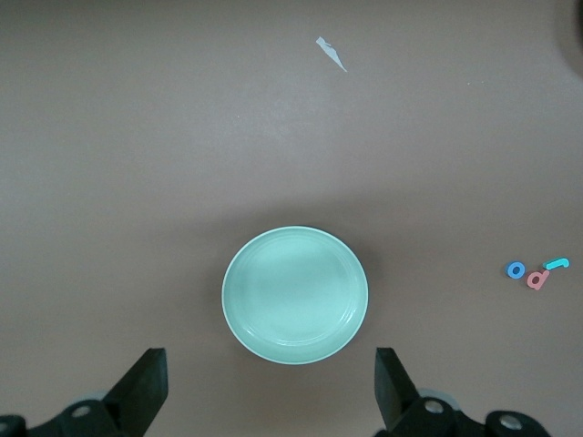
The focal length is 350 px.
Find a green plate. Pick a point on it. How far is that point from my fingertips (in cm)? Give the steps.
Where the fingertips would meet: at (272, 355), depth ≈ 16.4 cm
Green plate: at (296, 289), depth ≈ 49.9 cm
Forward = object depth - fingertip depth = 49.9 - 16.4 = 33.5 cm
Right of the fingertips ≈ 1.3 cm
Down from the fingertips ≈ 3.2 cm
Distance = √(forward² + right² + down²) = √(33.5² + 1.3² + 3.2²) = 33.7 cm
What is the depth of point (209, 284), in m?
0.500
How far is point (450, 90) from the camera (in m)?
0.461
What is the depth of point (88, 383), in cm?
52.3
